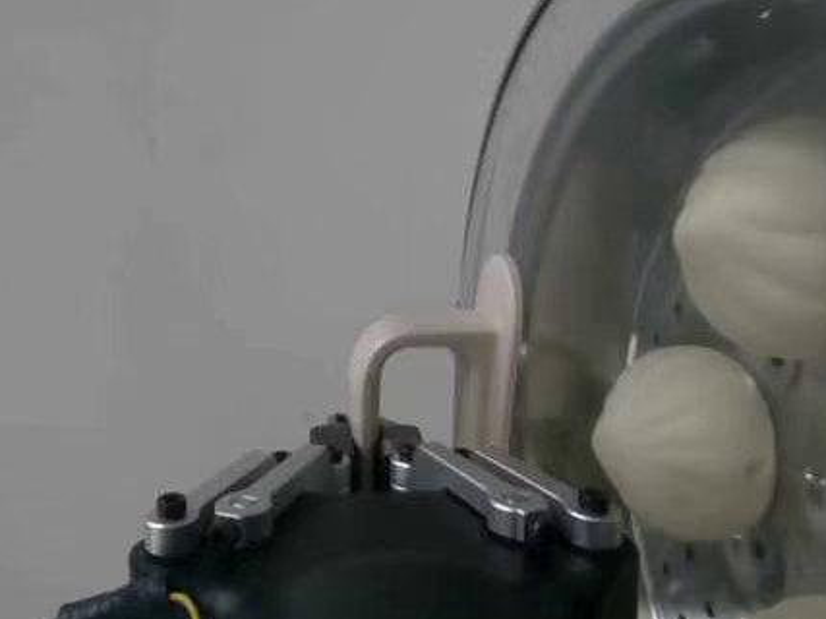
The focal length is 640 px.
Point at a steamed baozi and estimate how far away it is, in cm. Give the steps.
Location: (681, 430)
Opposite edges: (618, 488), (762, 402)
Apparent size = √((762 - 618)² + (488 - 402)²) = 168 px
Real size ≈ 6.3 cm
Distance from the camera = focal length · real size / apparent size = 640 · 6.3 / 168 = 24.0 cm
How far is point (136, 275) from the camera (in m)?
0.536
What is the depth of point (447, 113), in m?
0.535
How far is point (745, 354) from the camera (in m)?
0.244
